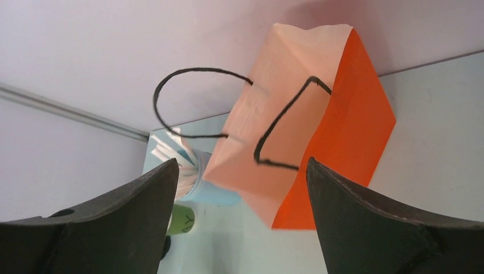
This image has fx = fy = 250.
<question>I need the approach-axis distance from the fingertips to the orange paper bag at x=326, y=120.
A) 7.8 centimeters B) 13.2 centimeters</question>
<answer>A) 7.8 centimeters</answer>
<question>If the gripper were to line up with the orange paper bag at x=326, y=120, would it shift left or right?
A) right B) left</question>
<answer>A) right</answer>
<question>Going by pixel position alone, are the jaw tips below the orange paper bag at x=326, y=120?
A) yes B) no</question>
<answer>A) yes</answer>
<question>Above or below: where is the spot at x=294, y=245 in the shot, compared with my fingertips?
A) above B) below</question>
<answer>B) below</answer>
